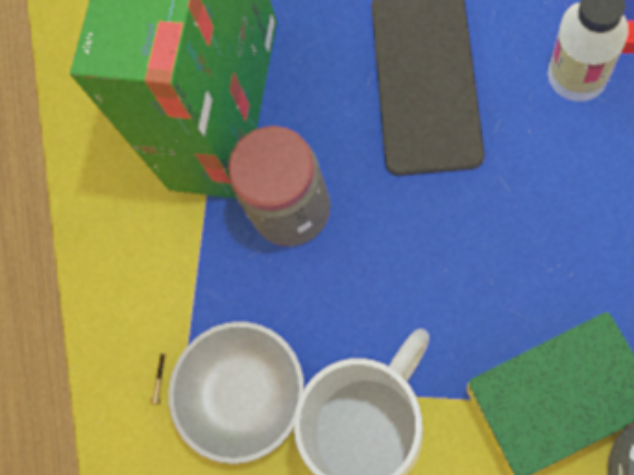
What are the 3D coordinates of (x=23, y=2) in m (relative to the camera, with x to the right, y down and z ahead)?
(-0.385, -0.308, 1.189)

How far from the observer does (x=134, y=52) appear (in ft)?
1.693

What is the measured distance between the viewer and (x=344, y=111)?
0.726m

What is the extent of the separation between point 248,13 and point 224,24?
6.3 cm

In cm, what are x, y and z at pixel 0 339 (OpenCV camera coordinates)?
(-30.4, 9.6, 90.6)

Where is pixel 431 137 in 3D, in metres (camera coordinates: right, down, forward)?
(0.088, -0.077, 0.703)

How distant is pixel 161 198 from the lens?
0.726m

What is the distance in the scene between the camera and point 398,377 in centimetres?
57.5

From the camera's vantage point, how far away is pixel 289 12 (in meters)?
0.755

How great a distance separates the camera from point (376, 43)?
2.393ft

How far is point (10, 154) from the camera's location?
1.030 meters

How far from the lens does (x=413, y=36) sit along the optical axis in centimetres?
72.7

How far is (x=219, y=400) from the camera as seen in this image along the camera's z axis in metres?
0.674

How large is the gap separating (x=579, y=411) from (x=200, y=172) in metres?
0.305
